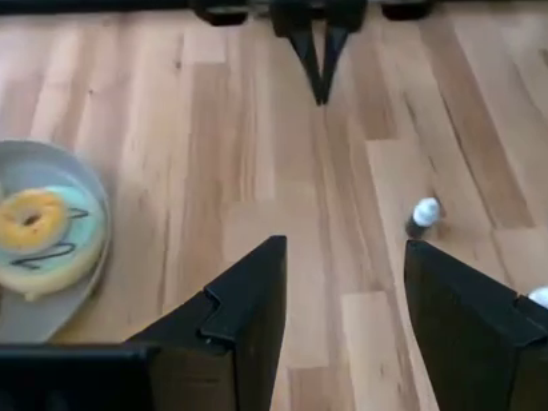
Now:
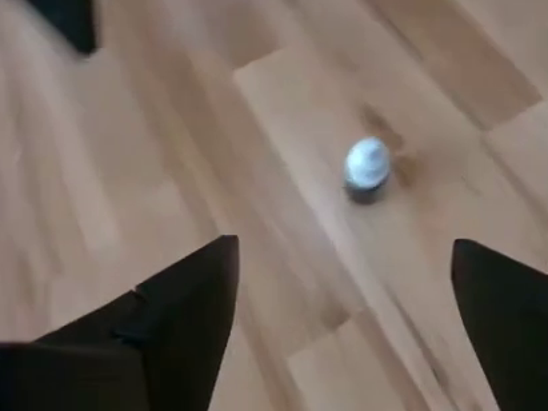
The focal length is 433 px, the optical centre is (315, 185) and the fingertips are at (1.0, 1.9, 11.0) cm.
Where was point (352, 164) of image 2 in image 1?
[417, 209]
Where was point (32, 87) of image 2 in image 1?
[254, 104]
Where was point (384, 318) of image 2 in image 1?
[401, 298]
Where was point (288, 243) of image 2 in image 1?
[364, 242]
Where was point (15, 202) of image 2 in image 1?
[225, 158]
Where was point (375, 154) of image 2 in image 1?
[432, 207]
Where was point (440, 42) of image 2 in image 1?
[488, 175]
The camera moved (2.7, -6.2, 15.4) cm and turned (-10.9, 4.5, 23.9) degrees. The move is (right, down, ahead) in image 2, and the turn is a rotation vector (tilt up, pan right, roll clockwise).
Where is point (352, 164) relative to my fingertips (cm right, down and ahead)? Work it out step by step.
In image 1: (417, 209)
Lens distortion: small
Without the rotation = (417, 209) rotated by (10.9, -4.5, -23.9) degrees = (368, 92)
Disparity in y = 92 − 164 = -72 px
Pixels from centre = 92 − 185 = -93 px
Depth = (focal length × move down − pixels from centre × move ahead) / disparity = (433 × (-6.2) − (-93) × 15.4) / (-72) = (-2684.6 − (-1432.2)) / (-72) = -1252.4 / (-72) = 17.4 cm
Right of the camera = (x − centre x) × depth / focal length = (352 − 315) × 17.4 / 433 = 1.5 cm
Down from the camera = (y − centre y) × depth / focal length = (164 − 185) × 17.4 / 433 = -0.8 cm
From the fingertips = (right, down, depth) − fingertips = (1.5, -0.8, 17.4) − (1.0, 1.9, 11.0) = (0.5, -2.7, 6.4) cm
If I closed now, would that point be between the fingertips? no
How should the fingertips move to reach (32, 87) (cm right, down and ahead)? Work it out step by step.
In image 1: (254, 104)
Lens distortion: small
Without the rotation = (254, 104) rotated by (10.9, -4.5, -23.9) degrees = (168, 57)
Disparity in x = 168 − 32 = 136 px
Pixels from centre = 168 − 315 = -147 px
Depth = (focal length × move right − pixels from centre × move ahead) / disparity = (433 × 2.7 − (-147) × 15.4) / 136 = (1169.1 − (-2263.8)) / 136 = 3432.9 / 136 = 25.2 cm
Right of the camera ≈ -16.7 cm
Down from the camera ≈ -5.8 cm
From the fingertips = (right, down, depth) − fingertips = (-16.7, -5.8, 25.2) − (1.0, 1.9, 11.0) = (-17.7, -7.7, 14.2) cm
If I closed now, would that point be between the fingertips? no
